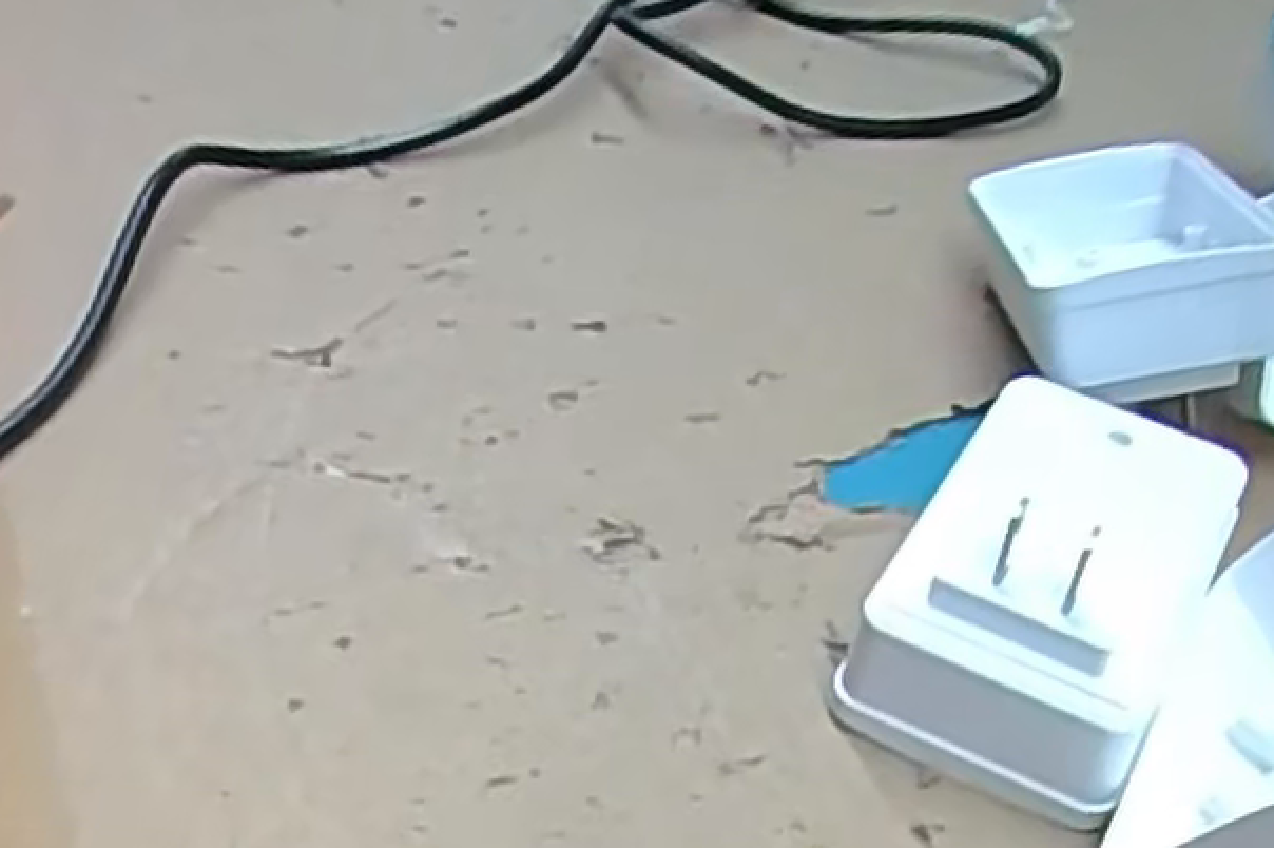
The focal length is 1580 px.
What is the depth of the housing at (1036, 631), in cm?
29.7
